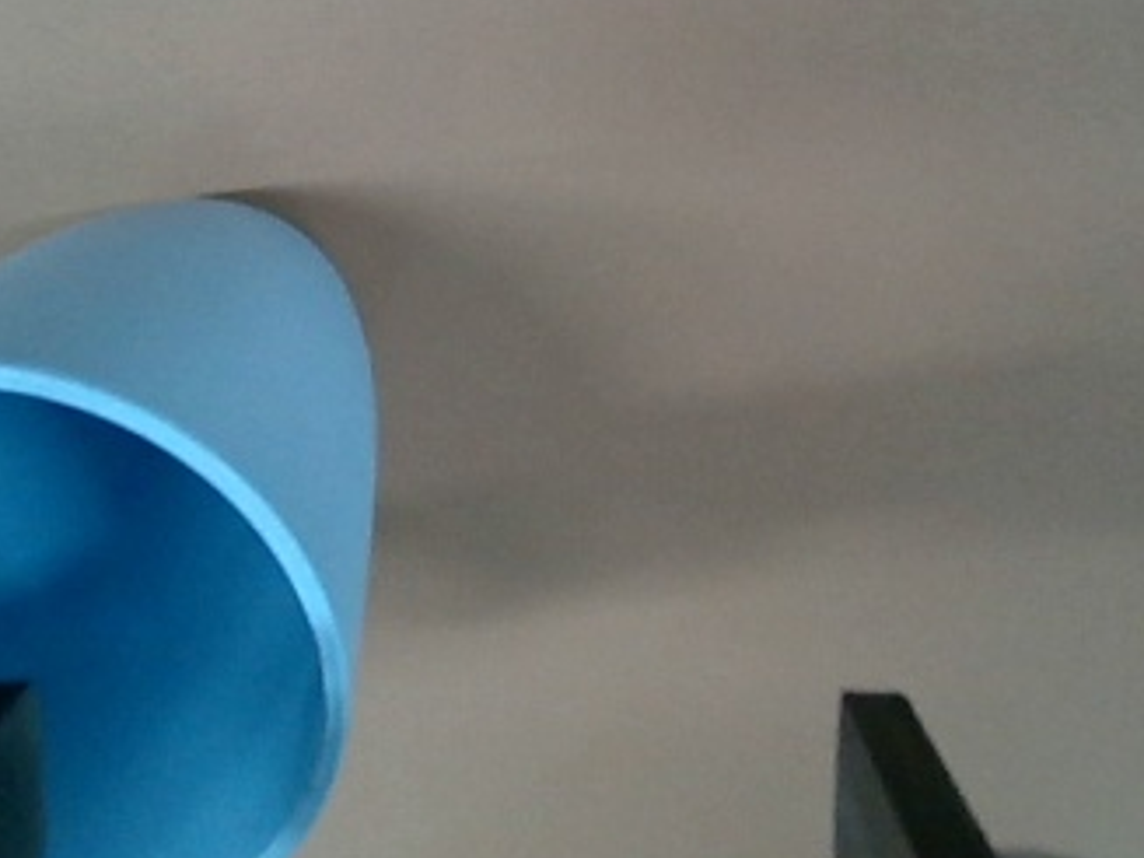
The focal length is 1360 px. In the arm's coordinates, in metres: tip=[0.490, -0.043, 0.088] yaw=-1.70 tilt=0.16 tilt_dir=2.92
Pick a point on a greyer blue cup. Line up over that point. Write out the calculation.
Greyer blue cup: pixel (85, 485)
Where the gripper would land: (484, 412)
Gap right in the image ≈ -0.067 m
Gap up in the image ≈ -0.003 m
Image right, in the arm's axes = (cos(yaw), sin(yaw)) = (cos(-1.70), sin(-1.70)) = (-0.129, -0.992)
Image up, in the arm's axes = (-sin(yaw), cos(yaw)) = (0.992, -0.129)
Move = gap right × image right + gap up × image up = -0.067 × (-0.129, -0.992) + (-0.003) × (0.992, -0.129) = (0.006, 0.067) m
New position = tip + move = (0.490, -0.043) + (0.006, 0.067) = (0.496, 0.024) m
Distance to move = √(0.006² + 0.067²) = 0.067 m
Already lined up (within 0.02 m)? 0.067 ≥ 0.02, so no
